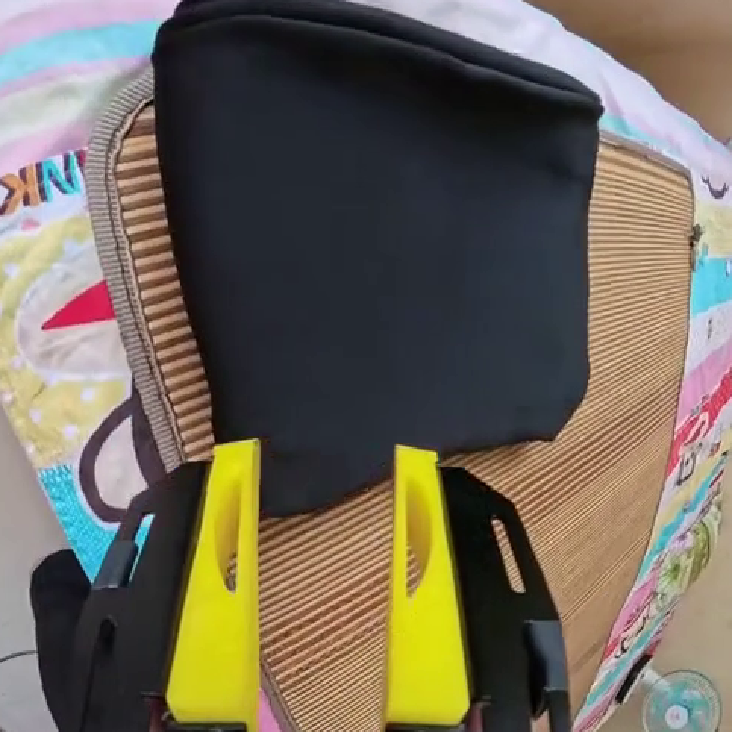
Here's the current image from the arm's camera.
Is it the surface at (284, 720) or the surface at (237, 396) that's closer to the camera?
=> surface at (237, 396)
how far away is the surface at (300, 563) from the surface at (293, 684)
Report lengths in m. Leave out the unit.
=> 0.132
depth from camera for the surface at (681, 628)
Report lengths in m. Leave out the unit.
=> 1.451
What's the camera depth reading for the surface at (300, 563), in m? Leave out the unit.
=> 0.301
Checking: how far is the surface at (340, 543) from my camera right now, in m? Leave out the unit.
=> 0.320
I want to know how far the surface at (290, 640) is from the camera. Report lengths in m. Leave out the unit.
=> 0.301
